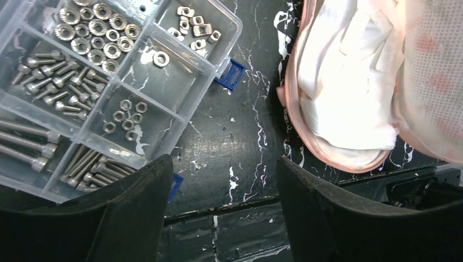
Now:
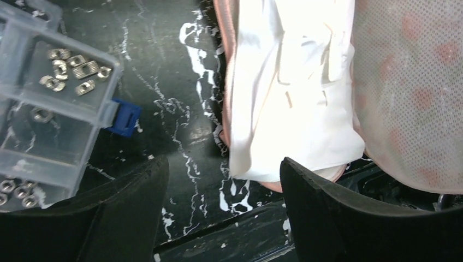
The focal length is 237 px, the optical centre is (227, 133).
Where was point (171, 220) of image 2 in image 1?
[236, 184]
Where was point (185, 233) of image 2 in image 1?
[244, 200]
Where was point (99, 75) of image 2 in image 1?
[211, 36]
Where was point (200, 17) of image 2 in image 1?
[291, 9]
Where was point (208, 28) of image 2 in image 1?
[295, 19]
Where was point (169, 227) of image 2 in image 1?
[233, 190]
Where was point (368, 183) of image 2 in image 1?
[396, 187]
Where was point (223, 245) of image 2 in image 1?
[270, 220]
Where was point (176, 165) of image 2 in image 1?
[250, 133]
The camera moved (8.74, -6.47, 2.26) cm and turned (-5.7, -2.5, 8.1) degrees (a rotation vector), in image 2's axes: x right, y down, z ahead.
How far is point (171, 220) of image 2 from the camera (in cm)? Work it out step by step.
In image 1: (236, 184)
Lens distortion: small
Corrected for the turn = (236, 184) rotated by (5.7, 2.5, -8.1) degrees = (251, 157)
Disparity in x = 251 - 171 = 80 px
Pixels from centre = 251 - 227 = 24 px
Depth = (focal length * move right - pixels from centre * move ahead) / disparity = (237 * 8.74 - 24 * 2.26) / 80 = (2071.38 - 54.24) / 80 = 2017.14 / 80 = 25.2 cm
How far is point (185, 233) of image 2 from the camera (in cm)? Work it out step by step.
In image 1: (244, 200)
Lens distortion: small
Corrected for the turn = (244, 200) rotated by (5.7, 2.5, -8.1) degrees = (261, 172)
Disparity in x = 261 - 185 = 76 px
Pixels from centre = 261 - 227 = 34 px
Depth = (focal length * move right - pixels from centre * move ahead) / disparity = (237 * 8.74 - 34 * 2.26) / 76 = (2071.38 - 76.84) / 76 = 1994.54 / 76 = 26.2 cm
